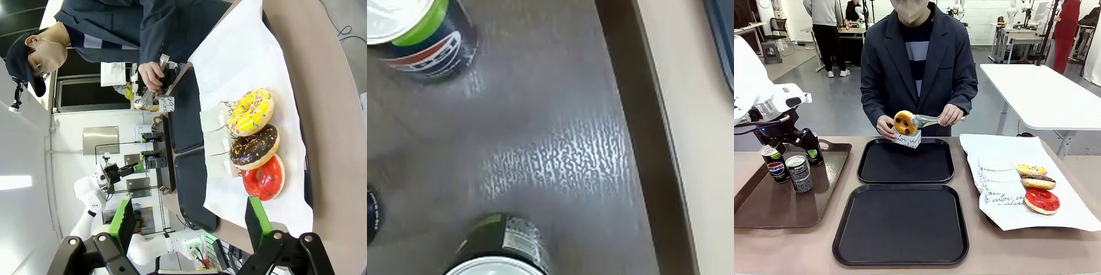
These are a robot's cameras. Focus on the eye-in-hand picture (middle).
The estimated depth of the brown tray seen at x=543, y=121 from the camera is 28.6 cm.
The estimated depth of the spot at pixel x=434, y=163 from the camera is 28.3 cm.
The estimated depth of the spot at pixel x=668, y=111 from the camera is 29.0 cm.
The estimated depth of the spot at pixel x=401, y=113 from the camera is 28.3 cm.
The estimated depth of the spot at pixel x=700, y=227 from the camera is 29.0 cm.
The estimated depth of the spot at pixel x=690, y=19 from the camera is 29.1 cm.
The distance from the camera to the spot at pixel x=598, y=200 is 28.6 cm.
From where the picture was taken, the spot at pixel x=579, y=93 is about 28.7 cm away.
